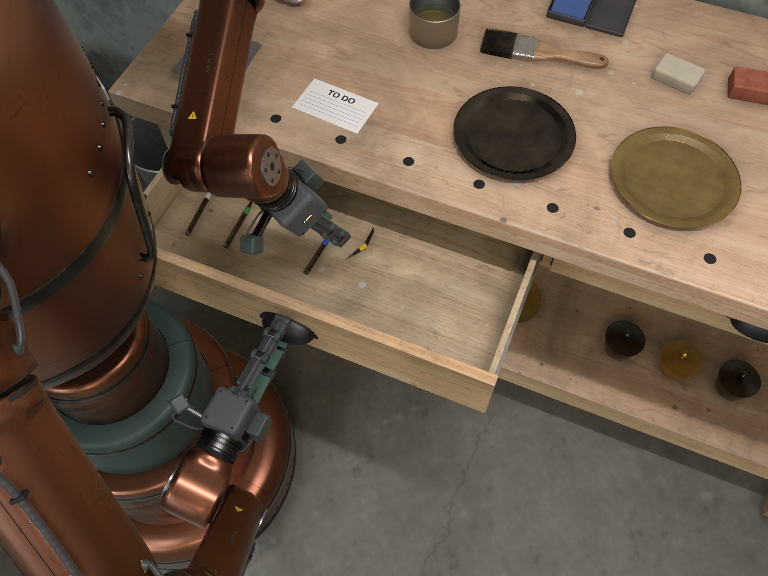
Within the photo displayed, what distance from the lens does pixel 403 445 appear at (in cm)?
179.6

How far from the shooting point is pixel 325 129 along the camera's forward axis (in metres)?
1.163

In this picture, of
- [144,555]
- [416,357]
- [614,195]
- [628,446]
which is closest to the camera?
[144,555]

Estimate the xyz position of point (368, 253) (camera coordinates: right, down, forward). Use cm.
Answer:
(-2.7, -6.1, 123.1)

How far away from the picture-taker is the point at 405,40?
126.5cm

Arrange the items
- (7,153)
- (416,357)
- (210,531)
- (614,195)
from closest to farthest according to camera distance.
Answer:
(7,153) < (210,531) < (416,357) < (614,195)

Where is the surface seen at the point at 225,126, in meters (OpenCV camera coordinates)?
(-0.199, -0.203, 0.879)

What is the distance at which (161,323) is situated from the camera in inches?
50.25

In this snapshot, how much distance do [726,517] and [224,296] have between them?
1348 millimetres

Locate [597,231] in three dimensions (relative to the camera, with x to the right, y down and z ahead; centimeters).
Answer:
(32.3, -8.6, 106.0)

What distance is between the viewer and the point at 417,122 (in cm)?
116.9

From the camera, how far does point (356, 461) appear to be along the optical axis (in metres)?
1.777

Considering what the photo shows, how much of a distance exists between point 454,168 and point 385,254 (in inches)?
8.03

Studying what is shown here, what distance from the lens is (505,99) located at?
46.64 inches

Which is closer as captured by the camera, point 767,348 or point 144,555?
point 144,555

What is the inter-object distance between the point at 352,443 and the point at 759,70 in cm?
121.8

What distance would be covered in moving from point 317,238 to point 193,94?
0.430m

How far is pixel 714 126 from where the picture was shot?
1160mm

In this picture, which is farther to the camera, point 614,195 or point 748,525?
point 748,525

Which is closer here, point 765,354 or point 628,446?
point 765,354

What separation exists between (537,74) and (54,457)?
989mm

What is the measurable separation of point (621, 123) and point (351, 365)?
100.9 cm

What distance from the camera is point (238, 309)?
1153 mm
